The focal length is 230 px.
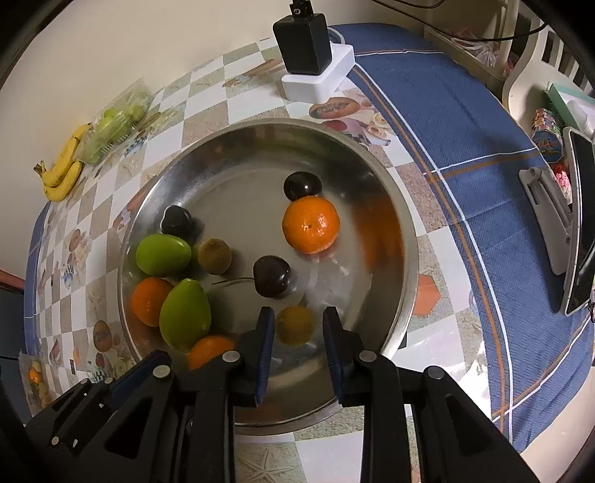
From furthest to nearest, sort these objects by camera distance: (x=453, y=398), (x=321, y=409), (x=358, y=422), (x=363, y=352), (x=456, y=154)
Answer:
(x=456, y=154)
(x=358, y=422)
(x=321, y=409)
(x=363, y=352)
(x=453, y=398)

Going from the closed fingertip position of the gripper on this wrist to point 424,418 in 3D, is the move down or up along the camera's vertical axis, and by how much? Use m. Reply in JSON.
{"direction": "down", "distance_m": 0.018}

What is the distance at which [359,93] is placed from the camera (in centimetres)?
19.7

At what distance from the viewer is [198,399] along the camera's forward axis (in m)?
0.056

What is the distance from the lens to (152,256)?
0.516 feet

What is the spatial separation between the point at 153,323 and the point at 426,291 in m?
0.205

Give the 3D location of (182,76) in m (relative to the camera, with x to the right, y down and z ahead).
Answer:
(-0.224, -0.352, 0.303)

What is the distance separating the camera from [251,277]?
0.167m

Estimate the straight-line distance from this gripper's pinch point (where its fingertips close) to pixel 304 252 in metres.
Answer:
0.043

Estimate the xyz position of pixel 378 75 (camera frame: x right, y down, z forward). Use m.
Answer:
(0.100, -0.220, 0.202)

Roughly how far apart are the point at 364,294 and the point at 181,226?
0.157m

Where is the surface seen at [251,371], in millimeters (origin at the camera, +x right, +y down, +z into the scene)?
(-16, 42, 74)

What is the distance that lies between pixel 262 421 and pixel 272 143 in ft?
0.676

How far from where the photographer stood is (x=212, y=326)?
0.535 ft

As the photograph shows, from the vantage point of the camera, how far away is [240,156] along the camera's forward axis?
0.187 metres

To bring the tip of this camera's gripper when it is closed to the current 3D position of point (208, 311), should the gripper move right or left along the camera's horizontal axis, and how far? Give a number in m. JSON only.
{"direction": "left", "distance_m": 0.064}

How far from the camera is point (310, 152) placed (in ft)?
0.549

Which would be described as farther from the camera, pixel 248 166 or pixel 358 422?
pixel 248 166

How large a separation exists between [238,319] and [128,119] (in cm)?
38.7

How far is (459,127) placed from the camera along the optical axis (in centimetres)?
16.3

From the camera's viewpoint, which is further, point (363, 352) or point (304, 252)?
point (304, 252)

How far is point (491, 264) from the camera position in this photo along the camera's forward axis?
13.0 centimetres

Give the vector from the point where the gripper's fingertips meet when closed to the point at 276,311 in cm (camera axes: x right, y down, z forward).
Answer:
(-1.5, 0.4, 2.8)

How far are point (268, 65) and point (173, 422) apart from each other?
384mm

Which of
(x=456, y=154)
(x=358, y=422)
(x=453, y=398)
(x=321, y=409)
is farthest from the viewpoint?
(x=456, y=154)

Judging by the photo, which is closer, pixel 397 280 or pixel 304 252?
pixel 397 280

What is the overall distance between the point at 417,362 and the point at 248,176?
0.657ft
